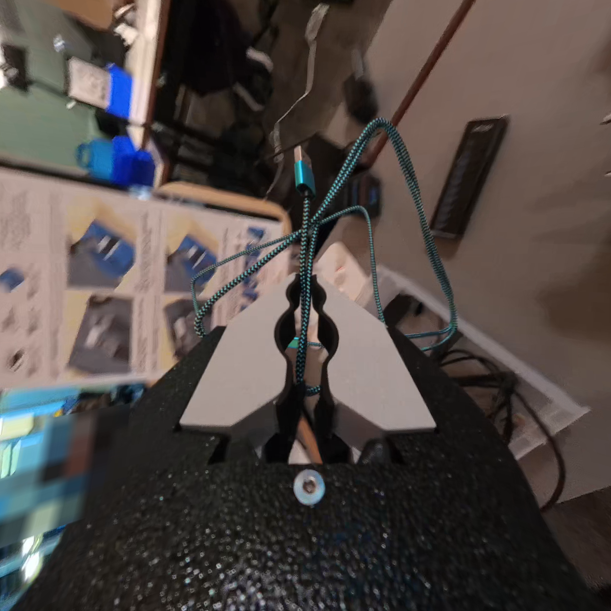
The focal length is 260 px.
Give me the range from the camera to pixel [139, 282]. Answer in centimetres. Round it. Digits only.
41
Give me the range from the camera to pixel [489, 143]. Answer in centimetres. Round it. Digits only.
37
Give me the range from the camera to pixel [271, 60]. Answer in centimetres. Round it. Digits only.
197
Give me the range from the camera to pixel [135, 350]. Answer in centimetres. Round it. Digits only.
42
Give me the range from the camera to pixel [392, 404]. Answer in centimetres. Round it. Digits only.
7
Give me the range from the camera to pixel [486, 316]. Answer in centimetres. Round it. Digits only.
40
